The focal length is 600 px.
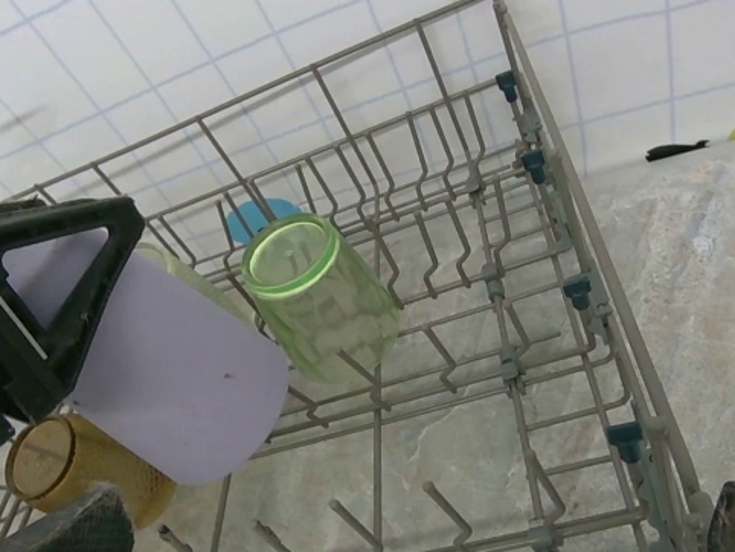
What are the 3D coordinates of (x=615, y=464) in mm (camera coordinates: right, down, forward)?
(129, 98, 298)

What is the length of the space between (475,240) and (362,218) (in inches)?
4.01

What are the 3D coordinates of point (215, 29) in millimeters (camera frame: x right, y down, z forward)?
(-119, -195, 487)

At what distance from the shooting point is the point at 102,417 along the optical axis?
25.7 cm

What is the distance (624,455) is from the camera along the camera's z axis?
0.709ft

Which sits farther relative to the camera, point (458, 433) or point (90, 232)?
point (458, 433)

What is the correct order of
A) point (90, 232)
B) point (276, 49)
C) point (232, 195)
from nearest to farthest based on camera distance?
point (90, 232) → point (276, 49) → point (232, 195)

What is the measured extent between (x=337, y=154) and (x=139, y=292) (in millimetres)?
326

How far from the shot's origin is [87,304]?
22.5 cm

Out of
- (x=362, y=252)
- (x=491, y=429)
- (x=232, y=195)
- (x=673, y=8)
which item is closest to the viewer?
(x=491, y=429)

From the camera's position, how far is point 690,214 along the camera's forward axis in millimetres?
423

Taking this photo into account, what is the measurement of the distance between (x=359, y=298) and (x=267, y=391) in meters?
0.102

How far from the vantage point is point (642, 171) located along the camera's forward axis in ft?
1.595

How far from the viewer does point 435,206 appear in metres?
0.549

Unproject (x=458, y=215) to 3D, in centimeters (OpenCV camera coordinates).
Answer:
(8.1, -5.3, 52.8)

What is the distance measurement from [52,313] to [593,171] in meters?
0.449

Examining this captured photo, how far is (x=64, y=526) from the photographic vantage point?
0.080 metres

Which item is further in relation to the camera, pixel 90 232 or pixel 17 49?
pixel 17 49

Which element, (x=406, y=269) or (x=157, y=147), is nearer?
(x=406, y=269)

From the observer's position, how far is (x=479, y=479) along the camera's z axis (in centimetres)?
35.1

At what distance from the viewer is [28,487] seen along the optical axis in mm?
347

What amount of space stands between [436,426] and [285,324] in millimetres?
121

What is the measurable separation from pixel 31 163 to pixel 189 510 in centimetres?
38.5
